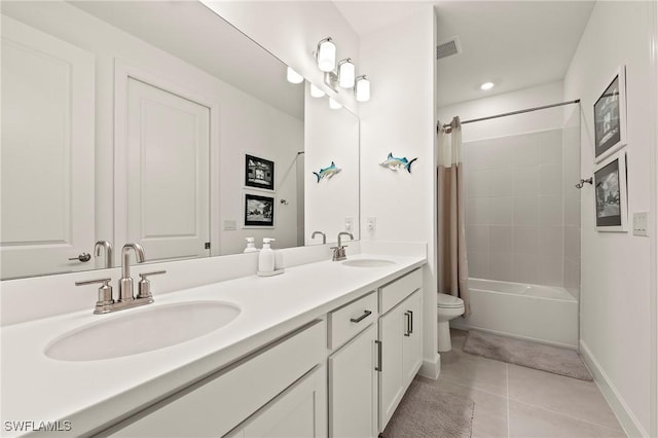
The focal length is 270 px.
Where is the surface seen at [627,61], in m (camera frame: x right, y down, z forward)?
(1.49, -0.79, 1.35)

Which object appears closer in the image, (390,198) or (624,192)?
(624,192)

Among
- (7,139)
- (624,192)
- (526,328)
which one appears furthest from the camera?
(526,328)

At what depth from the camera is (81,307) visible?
0.75 m

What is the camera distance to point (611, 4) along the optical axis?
5.16ft

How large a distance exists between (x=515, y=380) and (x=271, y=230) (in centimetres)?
189

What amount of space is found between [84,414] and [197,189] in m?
0.81

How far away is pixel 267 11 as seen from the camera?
4.63 feet

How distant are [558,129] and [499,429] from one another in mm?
2918

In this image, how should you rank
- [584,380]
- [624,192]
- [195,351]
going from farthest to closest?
[584,380] > [624,192] > [195,351]

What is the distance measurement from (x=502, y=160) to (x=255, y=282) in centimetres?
319

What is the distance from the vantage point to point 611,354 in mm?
1574

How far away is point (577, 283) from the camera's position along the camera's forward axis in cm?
239

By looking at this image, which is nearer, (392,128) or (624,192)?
(624,192)

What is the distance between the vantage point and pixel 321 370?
82cm

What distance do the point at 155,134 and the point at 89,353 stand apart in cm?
66

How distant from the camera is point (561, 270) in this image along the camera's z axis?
9.25 ft

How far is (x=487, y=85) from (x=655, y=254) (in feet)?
8.03

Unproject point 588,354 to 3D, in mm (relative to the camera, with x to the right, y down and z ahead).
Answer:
(1879, 978, 1958)

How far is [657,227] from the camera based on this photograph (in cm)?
111

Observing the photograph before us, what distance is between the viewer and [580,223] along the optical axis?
238 cm

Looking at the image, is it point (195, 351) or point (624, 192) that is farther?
point (624, 192)

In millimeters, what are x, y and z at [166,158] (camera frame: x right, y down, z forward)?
(-566, -209, 940)
